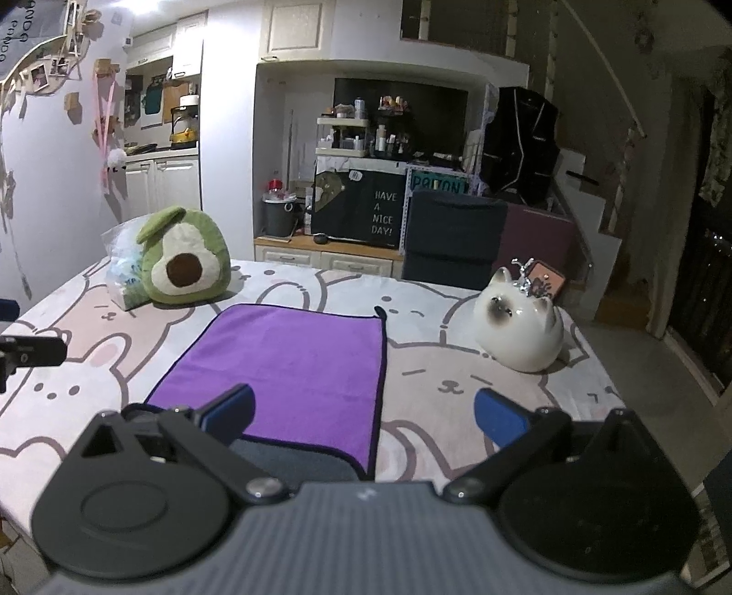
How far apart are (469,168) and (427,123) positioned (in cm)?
51.6

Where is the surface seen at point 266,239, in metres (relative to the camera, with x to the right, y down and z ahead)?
(-0.696, -0.500, 2.291)

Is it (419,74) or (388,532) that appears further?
(419,74)

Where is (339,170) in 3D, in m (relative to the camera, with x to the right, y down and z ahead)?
(-0.171, -0.904, 2.072)

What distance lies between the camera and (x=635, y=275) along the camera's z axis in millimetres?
2267

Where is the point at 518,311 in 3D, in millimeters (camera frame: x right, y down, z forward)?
(227, 1, 471)

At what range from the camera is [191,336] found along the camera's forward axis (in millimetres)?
494

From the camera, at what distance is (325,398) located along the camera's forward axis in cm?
41.0

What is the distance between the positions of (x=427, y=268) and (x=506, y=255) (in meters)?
0.729

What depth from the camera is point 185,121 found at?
211.8 centimetres

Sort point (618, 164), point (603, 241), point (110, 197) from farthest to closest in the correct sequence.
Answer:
point (603, 241)
point (618, 164)
point (110, 197)

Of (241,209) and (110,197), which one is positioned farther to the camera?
(241,209)

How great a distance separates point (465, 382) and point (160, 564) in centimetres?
46.6

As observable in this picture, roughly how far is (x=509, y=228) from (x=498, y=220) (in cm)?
57.7

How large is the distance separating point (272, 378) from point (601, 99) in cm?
240.2

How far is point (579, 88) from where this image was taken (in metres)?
1.459

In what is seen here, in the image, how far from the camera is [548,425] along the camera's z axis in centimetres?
7.6

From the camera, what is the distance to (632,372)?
1646mm

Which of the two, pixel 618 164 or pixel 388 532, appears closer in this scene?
pixel 388 532

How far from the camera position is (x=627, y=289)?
2.260 m

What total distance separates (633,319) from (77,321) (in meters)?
3.167

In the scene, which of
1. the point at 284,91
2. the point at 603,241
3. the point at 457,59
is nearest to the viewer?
the point at 457,59

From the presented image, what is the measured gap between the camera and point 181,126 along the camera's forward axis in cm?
212.3
